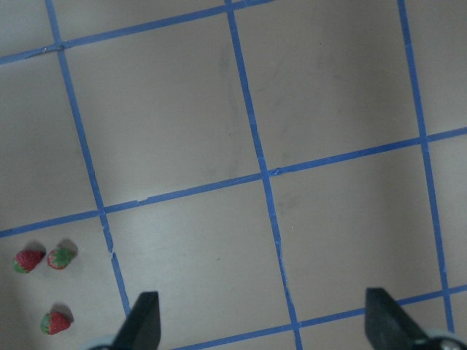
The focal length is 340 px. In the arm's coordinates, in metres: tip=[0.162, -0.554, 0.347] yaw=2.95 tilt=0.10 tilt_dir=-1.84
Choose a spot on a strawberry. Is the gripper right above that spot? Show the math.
Strawberry: at (26, 260)
Spot straight below the gripper: (244, 213)
Gap right in the image ≈ -0.308 m
Gap up in the image ≈ -0.056 m
Image right, in the arm's axes = (cos(yaw), sin(yaw)) = (cos(2.95), sin(2.95)) = (-0.982, 0.190)
Image up, in the arm's axes = (-sin(yaw), cos(yaw)) = (-0.190, -0.982)
Move = gap right * image right + gap up * image up = -0.308 * (-0.982, 0.190) + (-0.056) * (-0.190, -0.982) = (0.313, -0.004) m
Target = tip + move = (0.162, -0.554) + (0.313, -0.004) = (0.475, -0.558) m
Distance to move = sqrt(0.313^2 + (-0.004)^2) = 0.313 m
Lined up (within 0.02 m)? 0.313 >= 0.02, so no
